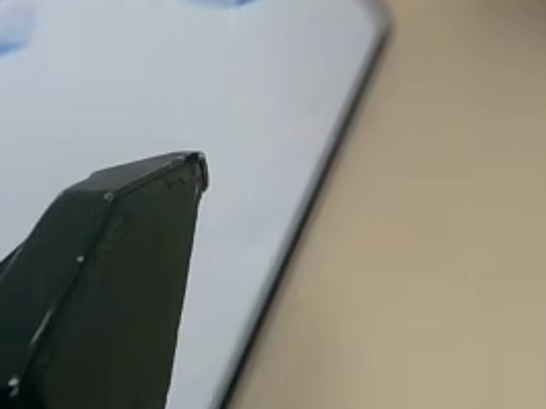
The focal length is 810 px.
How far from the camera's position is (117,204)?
0.262 ft

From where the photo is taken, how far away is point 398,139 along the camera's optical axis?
0.927 ft

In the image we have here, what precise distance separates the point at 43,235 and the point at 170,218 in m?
0.020

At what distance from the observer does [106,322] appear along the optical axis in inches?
2.94

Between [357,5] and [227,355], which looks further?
[357,5]

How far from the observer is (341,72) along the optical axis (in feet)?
0.957

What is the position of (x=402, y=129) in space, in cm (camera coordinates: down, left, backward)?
(-2.7, -4.6, -28.6)

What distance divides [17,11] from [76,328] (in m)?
0.165

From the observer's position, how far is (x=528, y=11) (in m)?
0.345

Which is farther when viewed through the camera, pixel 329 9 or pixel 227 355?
pixel 329 9

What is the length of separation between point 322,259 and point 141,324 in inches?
6.45

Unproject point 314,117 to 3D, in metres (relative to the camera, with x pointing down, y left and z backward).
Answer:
(-0.030, -0.014, -0.273)

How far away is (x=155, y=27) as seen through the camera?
245 millimetres

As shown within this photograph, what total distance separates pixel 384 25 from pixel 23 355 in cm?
27.7

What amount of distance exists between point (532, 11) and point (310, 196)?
0.528 feet

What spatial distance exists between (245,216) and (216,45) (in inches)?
2.32

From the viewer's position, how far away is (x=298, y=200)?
0.252 meters

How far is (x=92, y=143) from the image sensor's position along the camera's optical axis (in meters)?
0.215

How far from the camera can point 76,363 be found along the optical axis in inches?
2.76

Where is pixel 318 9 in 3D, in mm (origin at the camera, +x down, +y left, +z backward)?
(-74, -17, -299)
